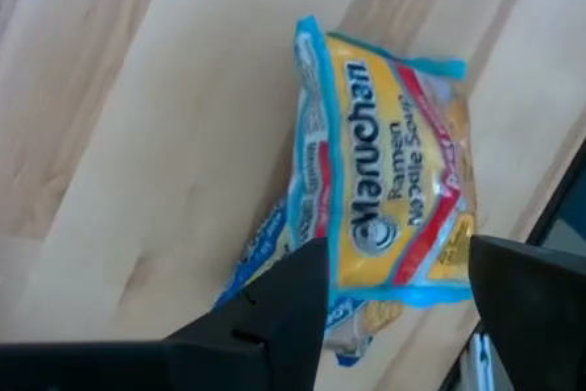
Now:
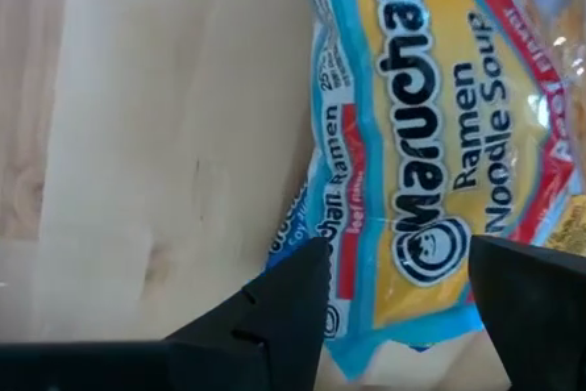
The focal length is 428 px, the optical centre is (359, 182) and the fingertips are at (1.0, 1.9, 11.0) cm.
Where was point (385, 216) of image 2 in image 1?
[343, 213]
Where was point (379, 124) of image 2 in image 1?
[344, 153]
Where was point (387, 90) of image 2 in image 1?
[350, 132]
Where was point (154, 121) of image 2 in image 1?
[166, 153]
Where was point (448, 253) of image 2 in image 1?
[385, 236]
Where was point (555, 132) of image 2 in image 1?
[448, 169]
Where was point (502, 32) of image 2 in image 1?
[417, 107]
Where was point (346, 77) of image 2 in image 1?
[323, 124]
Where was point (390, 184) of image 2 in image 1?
[348, 193]
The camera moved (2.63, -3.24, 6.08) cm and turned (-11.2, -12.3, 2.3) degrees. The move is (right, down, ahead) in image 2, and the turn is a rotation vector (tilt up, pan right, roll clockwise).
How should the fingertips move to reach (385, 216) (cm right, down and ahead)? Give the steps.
In image 1: (343, 213)
Lens distortion: small
Without the rotation = (343, 213) rotated by (11.2, 12.3, -2.3) degrees = (436, 127)
Shift in y = 127 - 216 = -89 px
Pixels from centre = 127 - 182 = -55 px
Depth = (focal length × move down - pixels from centre × move ahead) / shift = (428 × (-3.24) - (-55) × 6.08) / (-89) = (-1386.72 - (-334.4)) / (-89) = -1052.32 / (-89) = 11.8 cm
Right of the camera = (x - centre x) × depth / focal length = (385 - 359) × 11.8 / 428 = 0.7 cm
Down from the camera = (y - centre y) × depth / focal length = (216 - 182) × 11.8 / 428 = 0.9 cm
From the fingertips = (right, down, depth) - fingertips = (0.7, 0.9, 11.8) - (1.0, 1.9, 11.0) = (-0.3, -1.0, 0.8) cm
Between the fingers? maybe
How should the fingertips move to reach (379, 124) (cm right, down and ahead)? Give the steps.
In image 1: (344, 153)
Lens distortion: small
Without the rotation = (344, 153) rotated by (11.2, 12.3, -2.3) degrees = (435, 64)
Shift in y = 64 - 124 = -60 px
Pixels from centre = 64 - 182 = -118 px
Depth = (focal length × move down - pixels from centre × move ahead) / shift = (428 × (-3.24) - (-118) × 6.08) / (-60) = (-1386.72 - (-717.44)) / (-60) = -669.28 / (-60) = 11.2 cm
Right of the camera = (x - centre x) × depth / focal length = (379 - 359) × 11.2 / 428 = 0.5 cm
Down from the camera = (y - centre y) × depth / focal length = (124 - 182) × 11.2 / 428 = -1.5 cm
From the fingertips = (right, down, depth) - fingertips = (0.5, -1.5, 11.2) - (1.0, 1.9, 11.0) = (-0.5, -3.4, 0.2) cm
Between the fingers? no
